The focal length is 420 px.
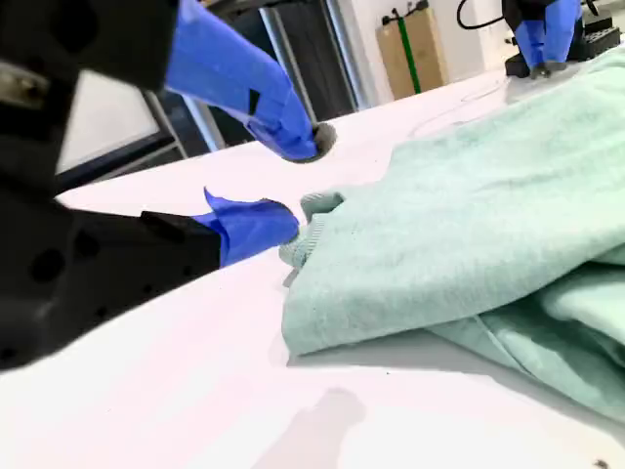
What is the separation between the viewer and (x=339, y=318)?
134 millimetres

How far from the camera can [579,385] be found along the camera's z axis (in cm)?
9.9

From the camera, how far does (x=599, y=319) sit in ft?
0.322

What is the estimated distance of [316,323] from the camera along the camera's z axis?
13.8cm

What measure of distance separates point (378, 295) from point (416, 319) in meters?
0.013

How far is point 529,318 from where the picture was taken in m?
0.116

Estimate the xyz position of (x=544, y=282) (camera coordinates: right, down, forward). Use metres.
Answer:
(0.055, 0.016, 0.111)

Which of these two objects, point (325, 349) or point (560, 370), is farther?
point (325, 349)

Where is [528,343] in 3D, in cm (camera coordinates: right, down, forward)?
(5.0, 3.3, 11.0)

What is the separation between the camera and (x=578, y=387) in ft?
0.323

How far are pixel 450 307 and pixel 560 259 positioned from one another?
31 mm

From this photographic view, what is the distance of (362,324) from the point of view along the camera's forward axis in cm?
13.2

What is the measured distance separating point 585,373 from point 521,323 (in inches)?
0.76

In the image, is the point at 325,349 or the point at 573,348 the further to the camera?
the point at 325,349

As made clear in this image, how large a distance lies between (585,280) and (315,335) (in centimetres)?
8.0

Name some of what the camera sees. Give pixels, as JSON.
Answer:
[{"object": "cloth", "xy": [468, 214]}]

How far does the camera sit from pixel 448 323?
0.127m
